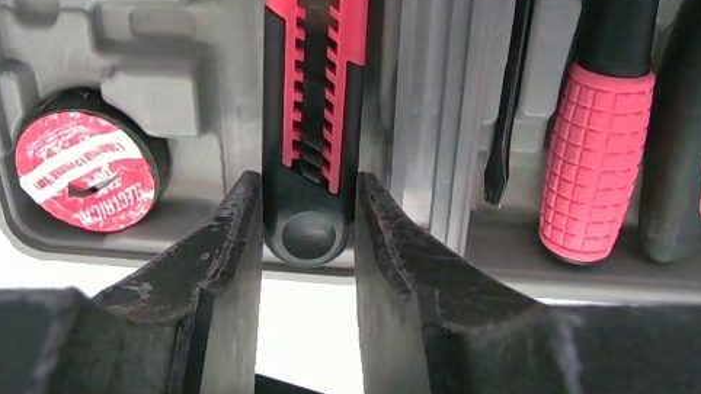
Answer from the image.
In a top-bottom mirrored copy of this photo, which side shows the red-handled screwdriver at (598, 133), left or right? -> right
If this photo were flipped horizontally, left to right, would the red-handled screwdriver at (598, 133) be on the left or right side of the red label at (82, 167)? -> left
